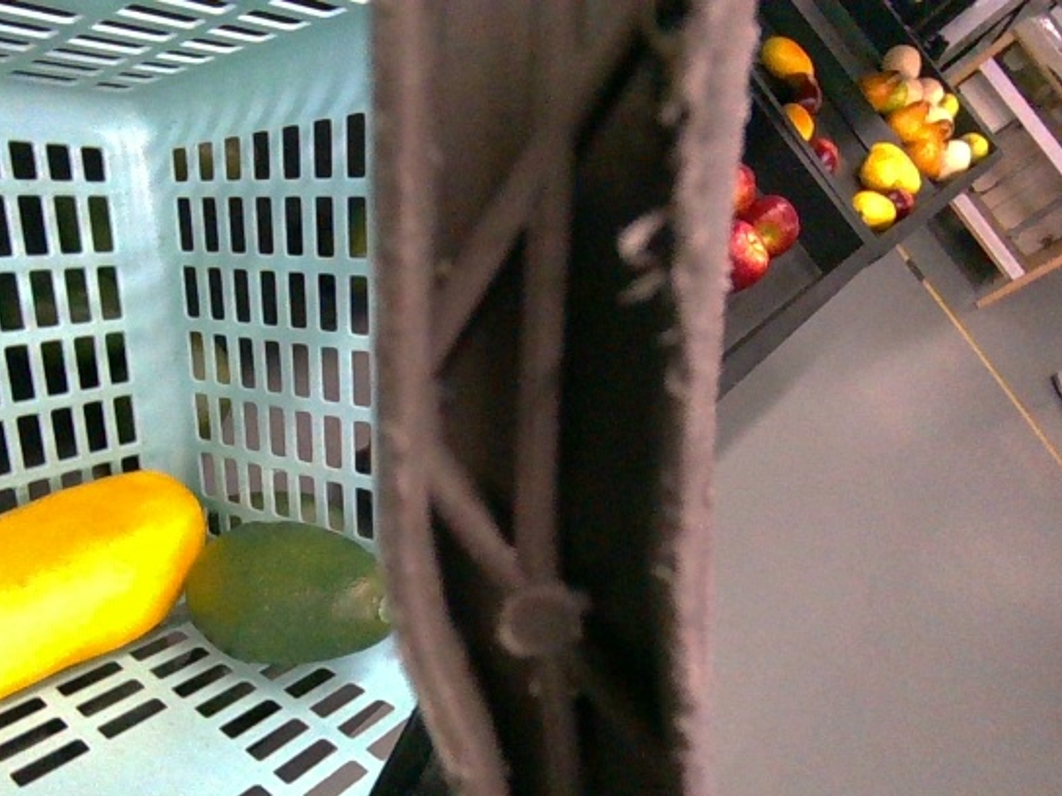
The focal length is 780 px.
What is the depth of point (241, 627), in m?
0.290
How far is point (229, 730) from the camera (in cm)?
26.5
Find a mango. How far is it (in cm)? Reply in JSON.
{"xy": [41, 592], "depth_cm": 26.5}
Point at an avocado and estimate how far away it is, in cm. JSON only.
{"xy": [289, 592], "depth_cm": 28.7}
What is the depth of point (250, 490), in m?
0.332
